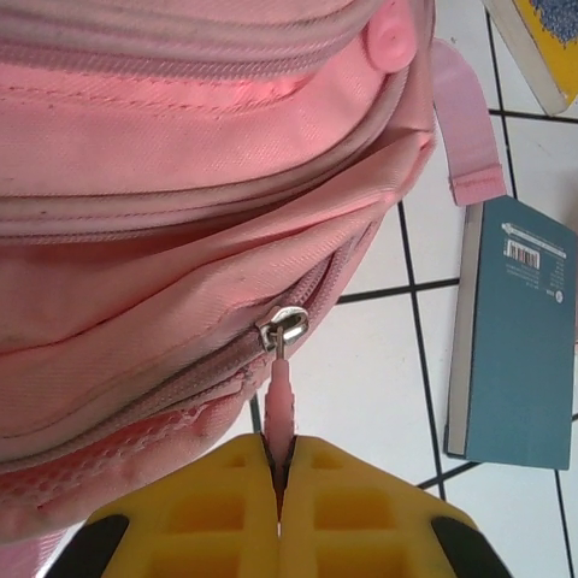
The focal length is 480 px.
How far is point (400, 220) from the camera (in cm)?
24.8
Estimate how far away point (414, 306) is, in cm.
24.8
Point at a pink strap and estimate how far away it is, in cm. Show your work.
Pixel: (477, 181)
Edges: (447, 43), (481, 201)
Size in pixels = √((481 − 447)² + (201 − 43)²) = 162 px
Real size ≈ 9.4 cm
Distance from the camera = focal length × real size / size in pixels = 480 × 9.4 / 162 = 27.9 cm
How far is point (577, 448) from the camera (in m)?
0.308
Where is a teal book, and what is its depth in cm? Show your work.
Pixel: (512, 373)
Edges: (506, 462), (526, 205)
Size in pixels = √((526 − 506)² + (462 − 205)²) = 258 px
Real size ≈ 14.7 cm
Distance from the camera = focal length × real size / size in pixels = 480 × 14.7 / 258 = 27.3 cm
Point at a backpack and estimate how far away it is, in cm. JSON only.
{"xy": [164, 259], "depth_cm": 13.8}
